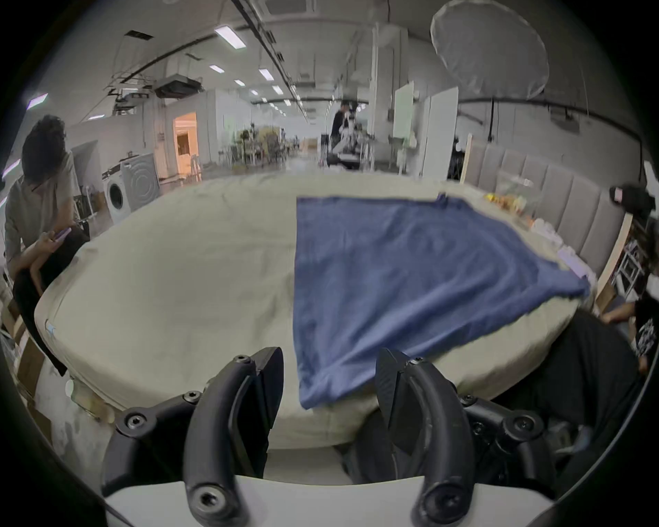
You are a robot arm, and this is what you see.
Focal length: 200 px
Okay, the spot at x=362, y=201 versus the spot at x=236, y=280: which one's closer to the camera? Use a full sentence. Between the spot at x=362, y=201 and the spot at x=236, y=280, the one closer to the camera is the spot at x=236, y=280.
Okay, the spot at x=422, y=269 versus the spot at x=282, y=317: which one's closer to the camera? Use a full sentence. Between the spot at x=422, y=269 and the spot at x=282, y=317, the one closer to the camera is the spot at x=282, y=317.
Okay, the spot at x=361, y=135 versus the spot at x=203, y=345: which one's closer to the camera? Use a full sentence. Between the spot at x=361, y=135 and the spot at x=203, y=345, the one closer to the camera is the spot at x=203, y=345.
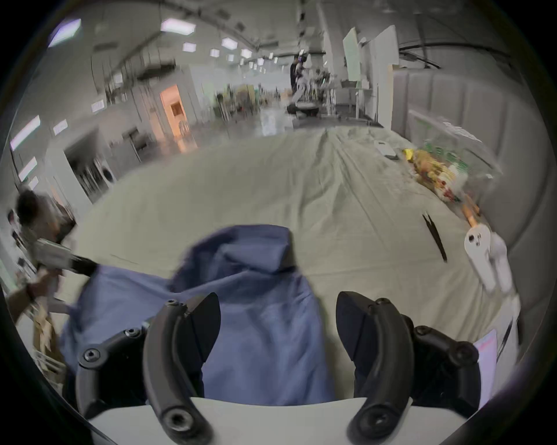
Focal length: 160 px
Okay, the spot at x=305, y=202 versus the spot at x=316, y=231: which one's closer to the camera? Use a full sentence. Between the spot at x=305, y=202 and the spot at x=316, y=231, the one closer to the camera is the spot at x=316, y=231.
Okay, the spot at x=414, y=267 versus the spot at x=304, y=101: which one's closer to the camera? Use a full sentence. Between the spot at x=414, y=267 and the spot at x=304, y=101, the one closer to the camera is the spot at x=414, y=267.
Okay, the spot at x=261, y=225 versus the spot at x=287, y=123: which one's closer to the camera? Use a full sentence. Between the spot at x=261, y=225 and the spot at x=287, y=123, the one closer to the camera is the spot at x=261, y=225.
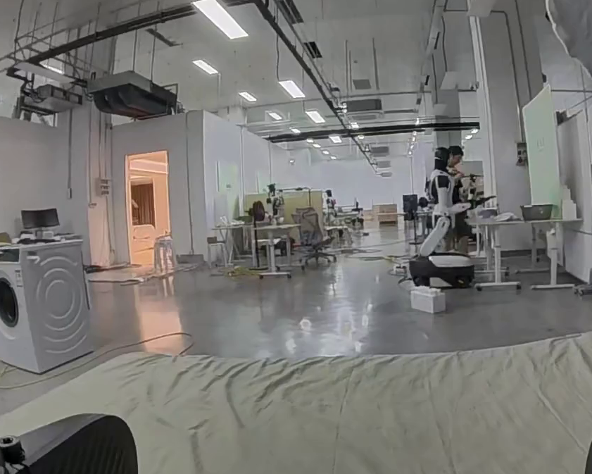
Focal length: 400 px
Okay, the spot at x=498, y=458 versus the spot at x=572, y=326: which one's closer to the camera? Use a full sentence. Between the spot at x=498, y=458 and the spot at x=572, y=326, the one closer to the camera is the spot at x=498, y=458.
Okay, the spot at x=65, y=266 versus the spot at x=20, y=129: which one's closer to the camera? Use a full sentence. Between the spot at x=65, y=266 and the spot at x=20, y=129, the one closer to the camera is the spot at x=65, y=266.
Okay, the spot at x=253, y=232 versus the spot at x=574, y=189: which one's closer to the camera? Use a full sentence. Between the spot at x=253, y=232 and the spot at x=574, y=189, the one closer to the camera is the spot at x=574, y=189.
